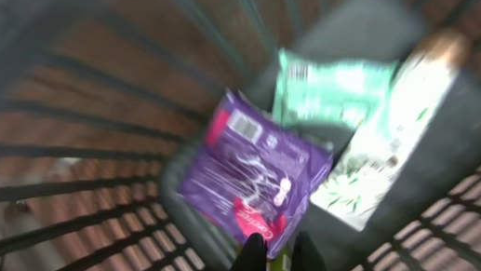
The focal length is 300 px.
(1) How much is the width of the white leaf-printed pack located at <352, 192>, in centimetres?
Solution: Best guess: 4.8 centimetres.
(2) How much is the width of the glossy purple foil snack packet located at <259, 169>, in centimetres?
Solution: Best guess: 12.2 centimetres.
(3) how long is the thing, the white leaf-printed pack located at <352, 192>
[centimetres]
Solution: My estimate is 21.8 centimetres.
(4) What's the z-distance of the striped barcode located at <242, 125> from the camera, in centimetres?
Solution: Roughly 30.1 centimetres from the viewpoint.
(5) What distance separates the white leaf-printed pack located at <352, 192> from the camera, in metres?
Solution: Approximately 0.309 metres.
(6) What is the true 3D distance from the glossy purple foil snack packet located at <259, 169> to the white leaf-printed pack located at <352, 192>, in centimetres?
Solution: approx 9.8 centimetres
